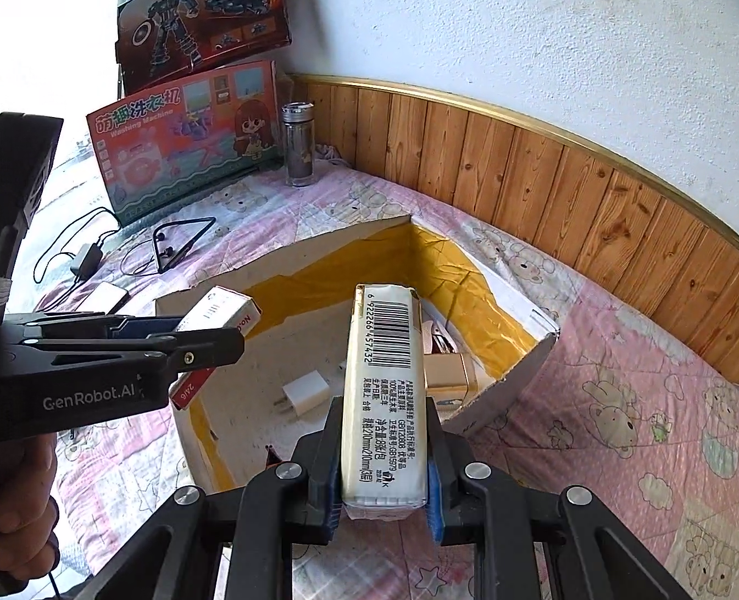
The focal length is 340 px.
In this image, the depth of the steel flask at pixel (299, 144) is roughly six hundred sixty-eight millimetres.
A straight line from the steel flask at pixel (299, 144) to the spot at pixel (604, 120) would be five hundred ninety-two millimetres long.
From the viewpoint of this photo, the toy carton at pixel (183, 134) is six hundred thirty-eight millimetres away.
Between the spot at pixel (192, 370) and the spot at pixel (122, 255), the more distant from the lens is the spot at pixel (122, 255).
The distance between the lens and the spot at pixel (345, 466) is eighty-one millimetres.
